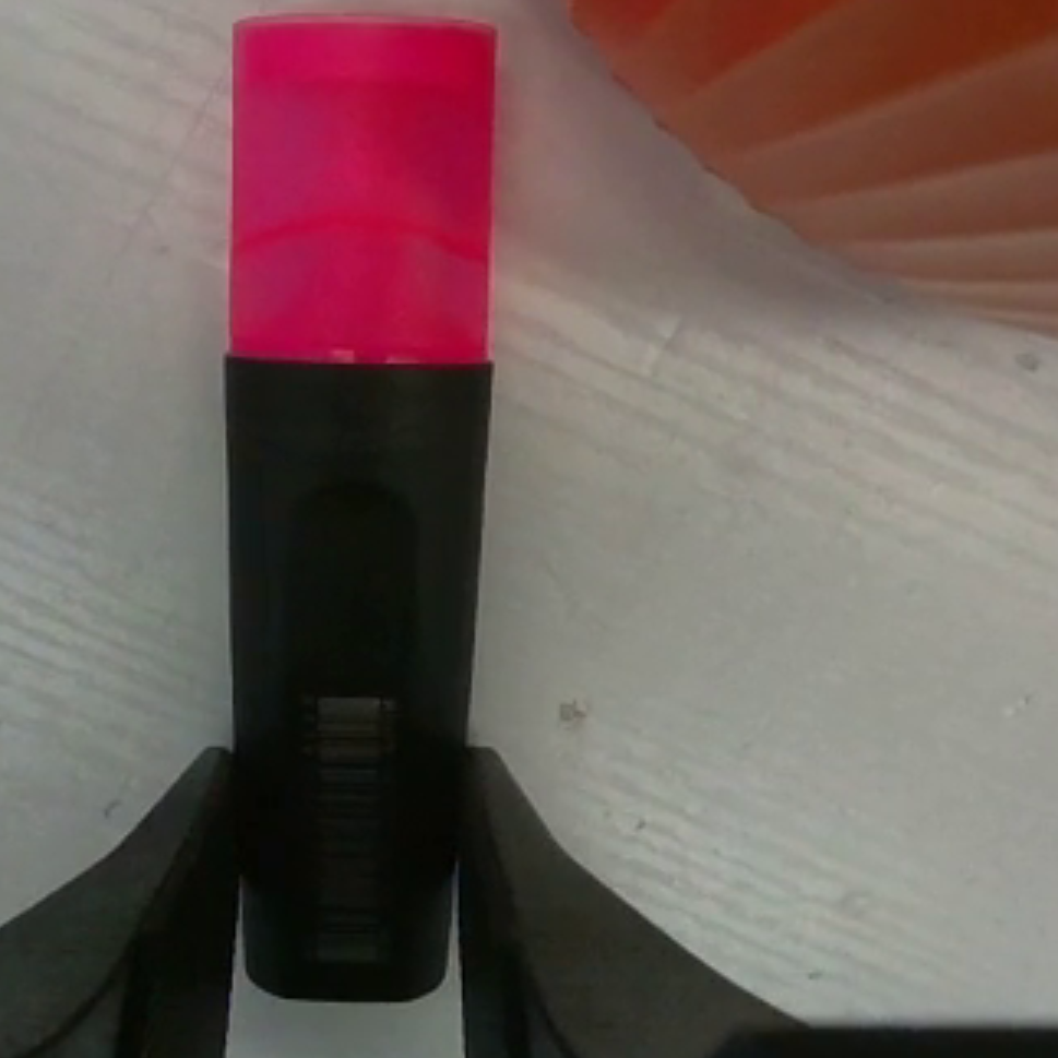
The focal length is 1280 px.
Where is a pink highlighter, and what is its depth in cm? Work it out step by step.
Location: (358, 378)
Endpoints: (347, 1000), (365, 21)
Apparent span = sqrt((365 - 347)^2 + (1000 - 21)^2) = 979 px
Physical span ≈ 10.2 cm
Distance = focal length * physical span / apparent span = 1280 * 10.2 / 979 = 13.3 cm
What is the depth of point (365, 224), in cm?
12.2
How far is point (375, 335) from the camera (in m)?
0.124
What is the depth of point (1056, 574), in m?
0.147
